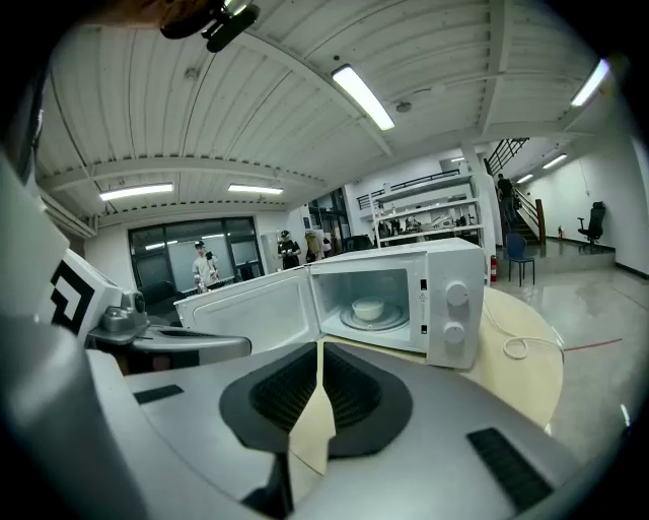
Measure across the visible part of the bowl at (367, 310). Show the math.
Real span ≈ 9.3 cm
Opposite edges: (353, 310), (383, 310)
Span in pixels = 383 - 353 = 30 px
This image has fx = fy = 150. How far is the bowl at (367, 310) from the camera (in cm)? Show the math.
Depth = focal length * real span / span in pixels = 150 * 9.3 / 30 = 46.5 cm
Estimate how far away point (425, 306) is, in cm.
28.2
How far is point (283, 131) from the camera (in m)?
1.770
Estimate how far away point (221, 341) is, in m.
0.112
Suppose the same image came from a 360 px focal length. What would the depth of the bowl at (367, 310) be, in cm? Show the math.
Depth = focal length * real span / span in pixels = 360 * 9.3 / 30 = 111.6 cm
